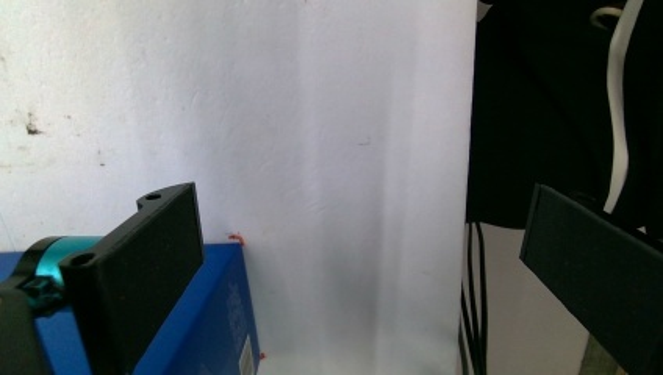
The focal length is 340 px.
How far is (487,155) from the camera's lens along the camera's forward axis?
295 mm

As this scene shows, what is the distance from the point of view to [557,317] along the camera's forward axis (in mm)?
1067

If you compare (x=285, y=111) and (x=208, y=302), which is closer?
(x=208, y=302)

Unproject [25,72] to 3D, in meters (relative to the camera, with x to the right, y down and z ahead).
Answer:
(-0.172, -0.064, 0.190)

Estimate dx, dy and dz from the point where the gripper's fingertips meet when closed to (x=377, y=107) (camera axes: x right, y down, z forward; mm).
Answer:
(16, -52, 79)

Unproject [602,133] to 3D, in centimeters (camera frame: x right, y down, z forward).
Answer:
(22.4, -4.3, 27.5)

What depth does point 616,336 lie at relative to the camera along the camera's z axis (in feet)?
0.232

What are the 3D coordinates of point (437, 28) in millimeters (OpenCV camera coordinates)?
(57, -84, 180)

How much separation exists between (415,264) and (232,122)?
144mm

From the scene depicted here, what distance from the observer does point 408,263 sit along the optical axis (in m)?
0.219

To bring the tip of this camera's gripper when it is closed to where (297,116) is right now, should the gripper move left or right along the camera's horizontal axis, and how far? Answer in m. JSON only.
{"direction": "left", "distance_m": 0.029}

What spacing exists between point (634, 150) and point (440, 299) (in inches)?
8.27

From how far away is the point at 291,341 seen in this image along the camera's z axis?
9.36 inches

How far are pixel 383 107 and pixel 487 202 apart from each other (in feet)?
0.559

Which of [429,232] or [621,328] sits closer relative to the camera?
[621,328]

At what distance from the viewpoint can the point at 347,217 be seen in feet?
0.692

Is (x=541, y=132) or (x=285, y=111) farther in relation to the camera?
(x=541, y=132)

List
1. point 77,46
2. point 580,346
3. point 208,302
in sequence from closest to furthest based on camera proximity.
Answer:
point 208,302
point 77,46
point 580,346

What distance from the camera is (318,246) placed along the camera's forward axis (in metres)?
0.217

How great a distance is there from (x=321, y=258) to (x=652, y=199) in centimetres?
28.4

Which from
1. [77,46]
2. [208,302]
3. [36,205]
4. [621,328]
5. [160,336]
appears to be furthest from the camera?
[36,205]

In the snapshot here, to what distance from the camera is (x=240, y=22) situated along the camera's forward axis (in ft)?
0.592

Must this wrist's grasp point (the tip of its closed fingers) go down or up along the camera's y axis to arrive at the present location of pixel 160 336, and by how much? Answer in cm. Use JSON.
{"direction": "down", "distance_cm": 5.5}

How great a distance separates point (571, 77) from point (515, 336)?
3.544ft

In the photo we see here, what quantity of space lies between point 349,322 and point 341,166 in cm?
11.0

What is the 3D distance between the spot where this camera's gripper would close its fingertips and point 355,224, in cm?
10.1

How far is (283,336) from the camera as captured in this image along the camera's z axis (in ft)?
0.776
